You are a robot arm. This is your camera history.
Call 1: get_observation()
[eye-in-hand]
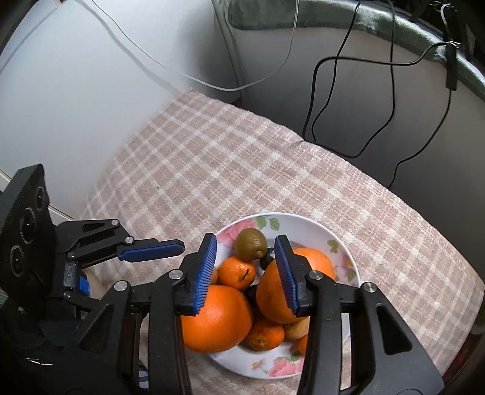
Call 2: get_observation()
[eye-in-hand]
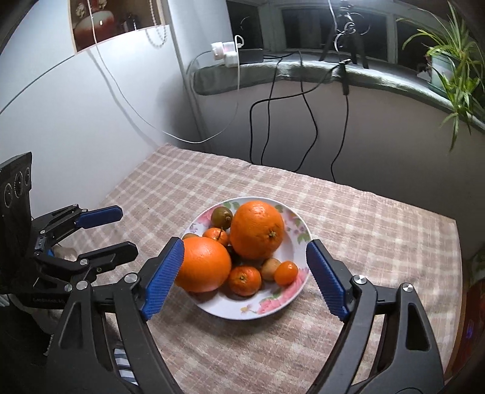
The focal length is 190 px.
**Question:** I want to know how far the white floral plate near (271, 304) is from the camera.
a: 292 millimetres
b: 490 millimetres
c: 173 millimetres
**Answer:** c: 173 millimetres

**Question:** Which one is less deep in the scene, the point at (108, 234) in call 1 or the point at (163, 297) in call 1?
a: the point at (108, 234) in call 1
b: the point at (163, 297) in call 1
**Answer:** b: the point at (163, 297) in call 1

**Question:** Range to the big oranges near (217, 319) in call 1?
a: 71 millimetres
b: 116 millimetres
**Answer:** b: 116 millimetres

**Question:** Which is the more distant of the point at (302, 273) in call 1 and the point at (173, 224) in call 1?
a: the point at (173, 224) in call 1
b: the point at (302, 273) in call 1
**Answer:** a: the point at (173, 224) in call 1

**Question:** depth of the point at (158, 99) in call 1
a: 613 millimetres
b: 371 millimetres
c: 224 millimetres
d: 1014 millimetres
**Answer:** b: 371 millimetres

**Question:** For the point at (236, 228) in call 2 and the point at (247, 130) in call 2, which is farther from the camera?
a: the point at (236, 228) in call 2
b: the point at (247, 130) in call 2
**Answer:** b: the point at (247, 130) in call 2

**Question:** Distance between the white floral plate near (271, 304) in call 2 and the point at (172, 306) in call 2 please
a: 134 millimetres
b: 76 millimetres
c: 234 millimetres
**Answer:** a: 134 millimetres

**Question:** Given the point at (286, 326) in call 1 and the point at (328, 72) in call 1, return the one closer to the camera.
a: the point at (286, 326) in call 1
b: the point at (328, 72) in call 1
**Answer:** a: the point at (286, 326) in call 1

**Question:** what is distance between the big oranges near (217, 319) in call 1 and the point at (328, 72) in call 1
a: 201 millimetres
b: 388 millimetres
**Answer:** b: 388 millimetres

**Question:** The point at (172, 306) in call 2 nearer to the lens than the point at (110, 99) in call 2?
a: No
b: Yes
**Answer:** b: Yes

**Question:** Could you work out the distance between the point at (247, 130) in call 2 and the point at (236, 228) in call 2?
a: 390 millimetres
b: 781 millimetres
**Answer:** a: 390 millimetres

